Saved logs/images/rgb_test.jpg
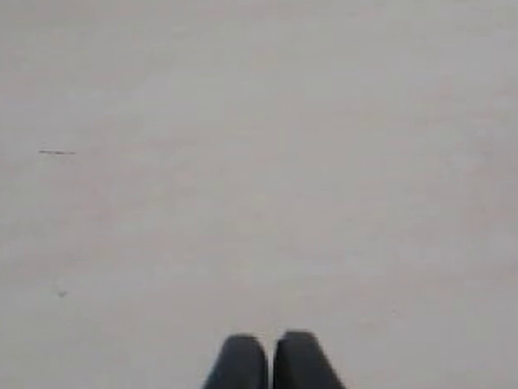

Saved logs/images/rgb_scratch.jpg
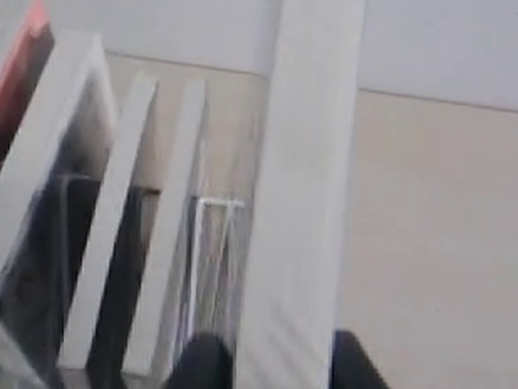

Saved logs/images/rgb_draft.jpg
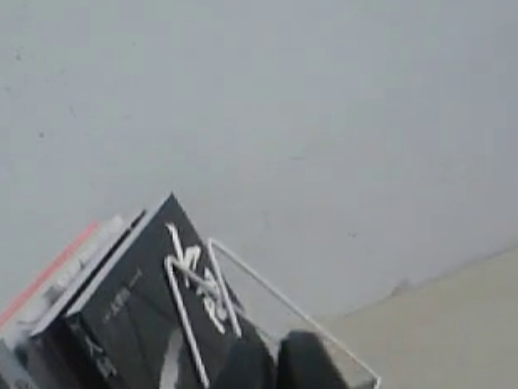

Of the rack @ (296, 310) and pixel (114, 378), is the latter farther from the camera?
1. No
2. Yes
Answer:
1. No
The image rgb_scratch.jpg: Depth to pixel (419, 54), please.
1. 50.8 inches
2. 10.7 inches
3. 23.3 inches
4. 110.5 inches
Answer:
3. 23.3 inches
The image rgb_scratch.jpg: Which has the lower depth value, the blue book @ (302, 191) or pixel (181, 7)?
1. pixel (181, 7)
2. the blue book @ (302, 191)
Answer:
2. the blue book @ (302, 191)
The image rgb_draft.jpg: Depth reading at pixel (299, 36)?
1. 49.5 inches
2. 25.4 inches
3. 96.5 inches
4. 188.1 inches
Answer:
2. 25.4 inches
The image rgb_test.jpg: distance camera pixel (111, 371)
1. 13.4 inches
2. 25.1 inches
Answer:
1. 13.4 inches
